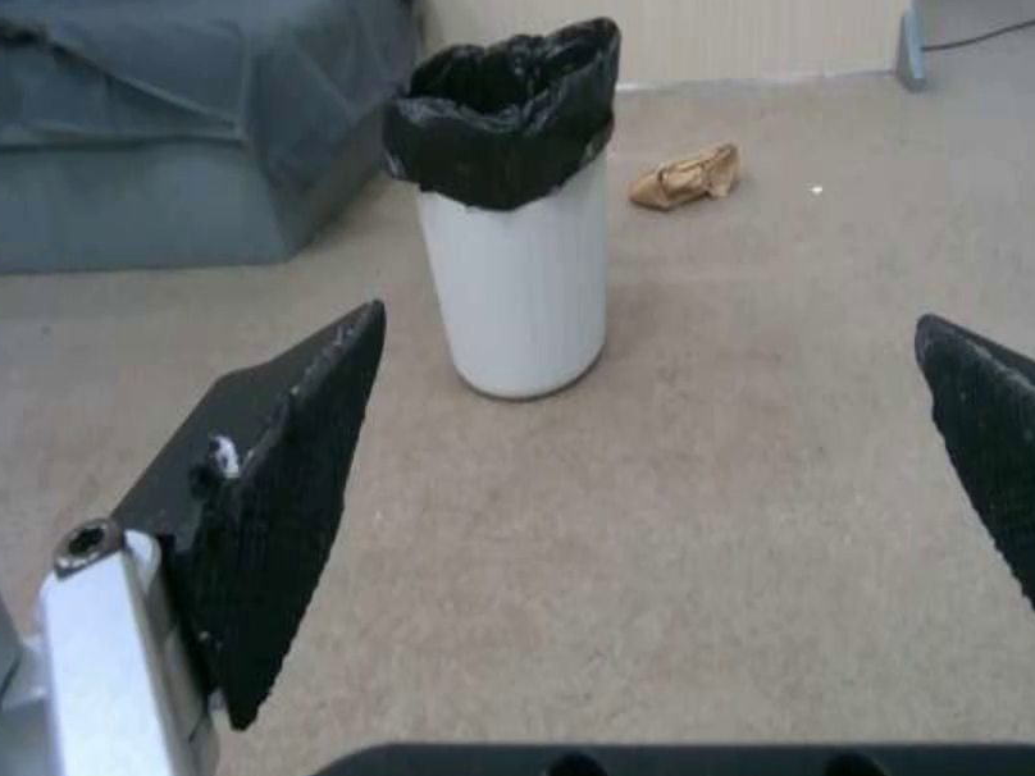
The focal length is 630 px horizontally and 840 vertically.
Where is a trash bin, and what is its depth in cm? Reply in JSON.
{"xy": [501, 127], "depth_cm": 57.0}
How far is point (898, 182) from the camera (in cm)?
103.9
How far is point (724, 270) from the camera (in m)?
0.87
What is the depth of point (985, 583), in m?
0.49
